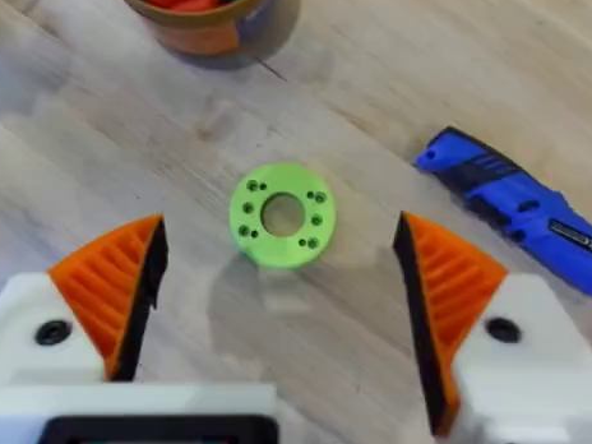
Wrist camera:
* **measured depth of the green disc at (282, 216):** 41 centimeters
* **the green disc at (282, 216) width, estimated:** 9 centimeters
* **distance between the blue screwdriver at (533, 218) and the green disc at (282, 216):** 20 centimeters
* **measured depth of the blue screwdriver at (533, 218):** 36 centimeters
